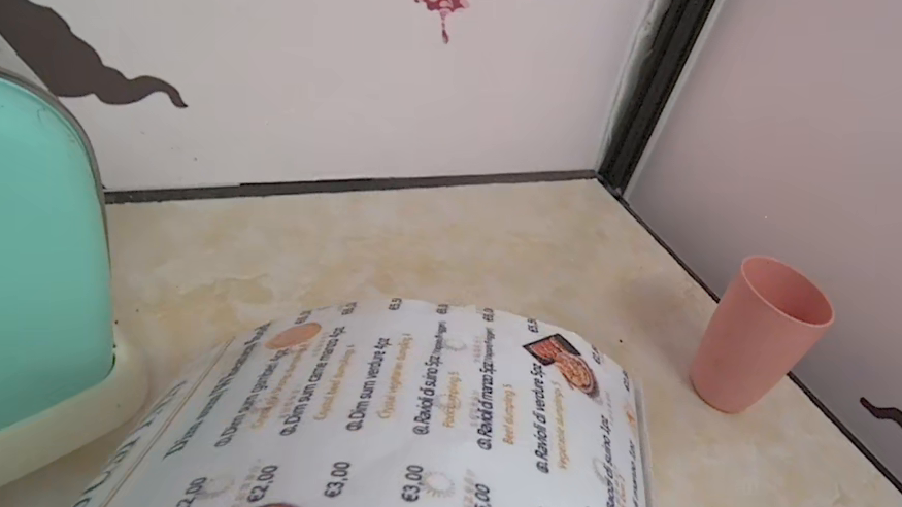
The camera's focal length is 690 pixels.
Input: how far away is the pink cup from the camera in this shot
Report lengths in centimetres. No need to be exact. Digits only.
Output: 50
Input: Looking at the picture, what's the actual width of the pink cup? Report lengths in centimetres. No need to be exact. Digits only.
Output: 7
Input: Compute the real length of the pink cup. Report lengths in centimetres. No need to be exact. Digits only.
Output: 12
